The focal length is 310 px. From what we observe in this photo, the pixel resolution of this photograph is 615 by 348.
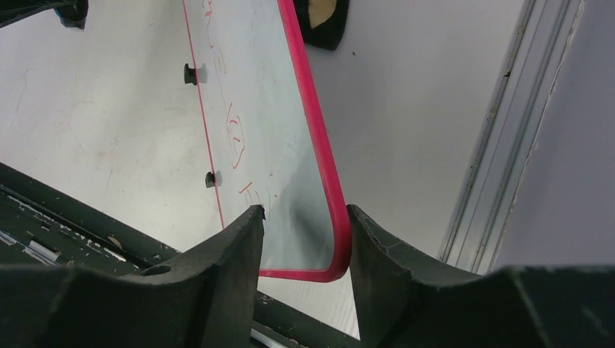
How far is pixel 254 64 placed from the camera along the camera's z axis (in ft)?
0.633

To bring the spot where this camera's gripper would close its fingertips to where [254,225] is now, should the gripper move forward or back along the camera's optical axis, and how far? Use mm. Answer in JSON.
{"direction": "back", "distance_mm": 35}

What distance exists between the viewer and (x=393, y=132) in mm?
375

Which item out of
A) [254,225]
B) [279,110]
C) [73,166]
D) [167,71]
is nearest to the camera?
[254,225]

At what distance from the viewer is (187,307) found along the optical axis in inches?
1.96

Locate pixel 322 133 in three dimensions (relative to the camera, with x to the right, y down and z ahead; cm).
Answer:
(0.7, -1.8, 13.1)

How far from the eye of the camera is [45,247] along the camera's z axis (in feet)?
1.698

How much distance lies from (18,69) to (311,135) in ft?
2.380

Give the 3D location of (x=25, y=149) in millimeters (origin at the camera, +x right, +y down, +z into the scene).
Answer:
(-505, -46, 558)

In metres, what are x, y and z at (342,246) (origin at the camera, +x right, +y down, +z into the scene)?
(0.014, 0.028, 0.124)

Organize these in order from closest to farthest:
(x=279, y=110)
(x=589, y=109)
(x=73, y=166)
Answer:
(x=279, y=110) → (x=589, y=109) → (x=73, y=166)

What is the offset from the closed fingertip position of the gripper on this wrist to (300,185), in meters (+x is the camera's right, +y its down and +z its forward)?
(-0.001, -0.012, 0.000)

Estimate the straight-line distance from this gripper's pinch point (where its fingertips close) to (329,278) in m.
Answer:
0.034

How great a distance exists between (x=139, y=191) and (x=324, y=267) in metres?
0.427

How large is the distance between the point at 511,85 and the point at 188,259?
1.274 feet

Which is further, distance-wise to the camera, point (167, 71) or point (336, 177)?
point (167, 71)

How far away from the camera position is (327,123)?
399 mm

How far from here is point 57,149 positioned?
21.01 inches

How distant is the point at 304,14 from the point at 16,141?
570mm

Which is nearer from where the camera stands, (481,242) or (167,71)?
(481,242)

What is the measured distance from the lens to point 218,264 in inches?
3.09

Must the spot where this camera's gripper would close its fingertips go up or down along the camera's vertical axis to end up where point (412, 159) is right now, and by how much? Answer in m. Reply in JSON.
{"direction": "up", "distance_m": 0.036}

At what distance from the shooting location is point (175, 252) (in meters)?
0.454

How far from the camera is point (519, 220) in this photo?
1.085 feet

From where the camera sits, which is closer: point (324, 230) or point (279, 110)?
point (324, 230)

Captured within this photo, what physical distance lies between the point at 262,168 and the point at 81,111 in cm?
48.5

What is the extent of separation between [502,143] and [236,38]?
298mm
